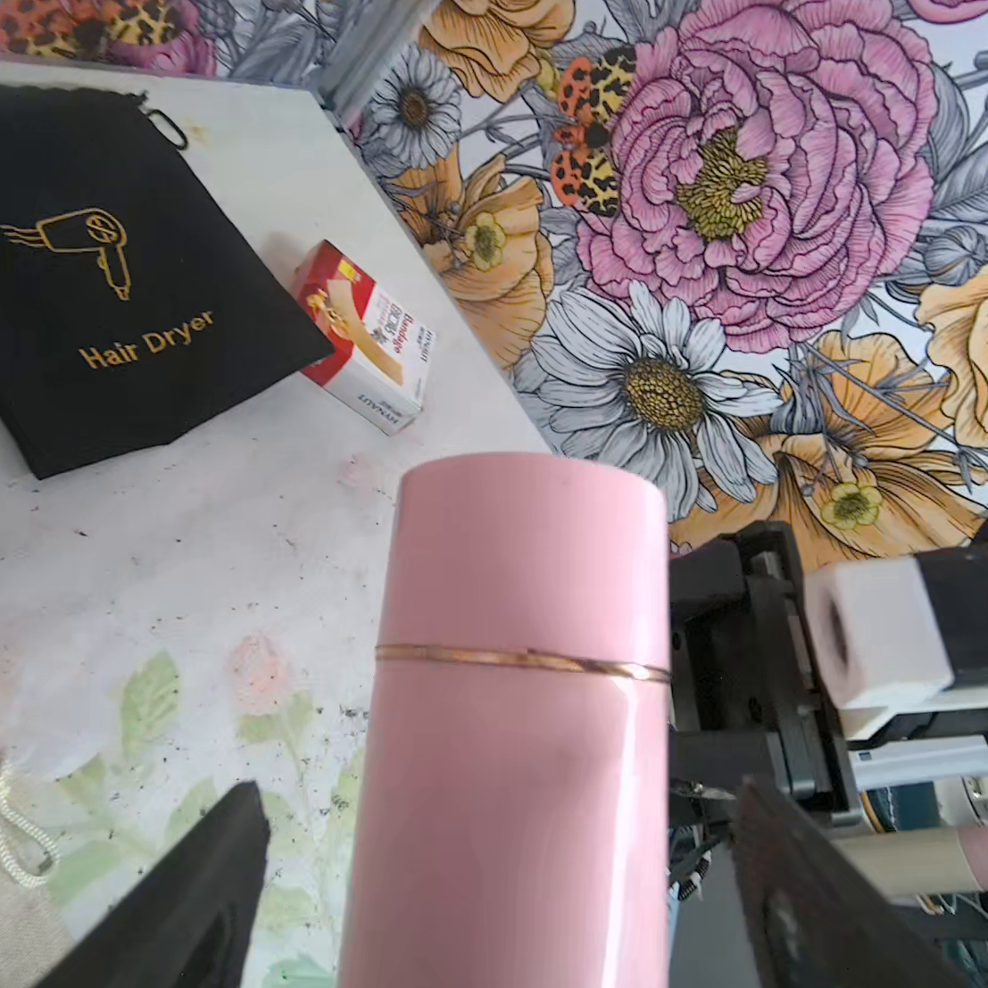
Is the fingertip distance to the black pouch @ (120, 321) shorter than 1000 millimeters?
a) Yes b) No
a)
